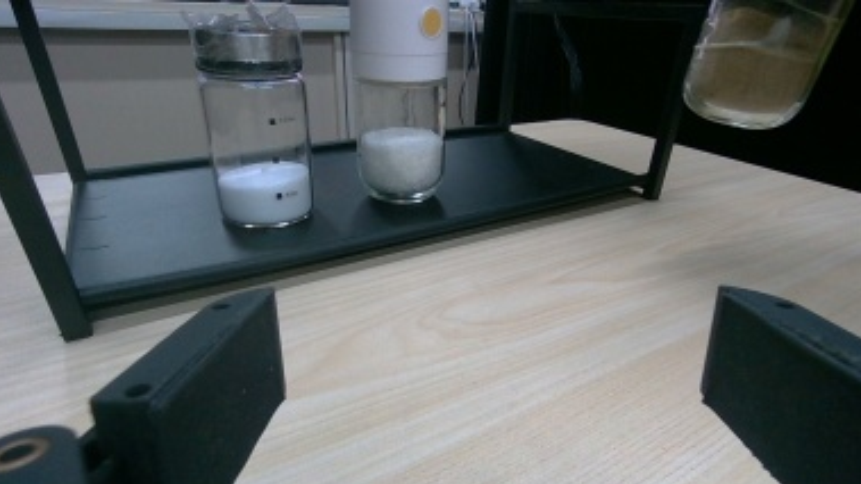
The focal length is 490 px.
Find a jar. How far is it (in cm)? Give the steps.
Position in the image: (246, 51)
Endpoints: (207, 129), (306, 115)
Size in the image = √((306 − 207)² + (129 − 115)²) = 100 px
Actual size ≈ 5.3 cm
Depth = focal length × actual size / size in the image = 490 × 5.3 / 100 = 26.0 cm
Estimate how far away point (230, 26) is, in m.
0.245
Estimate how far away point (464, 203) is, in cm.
34.6
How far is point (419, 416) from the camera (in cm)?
17.8
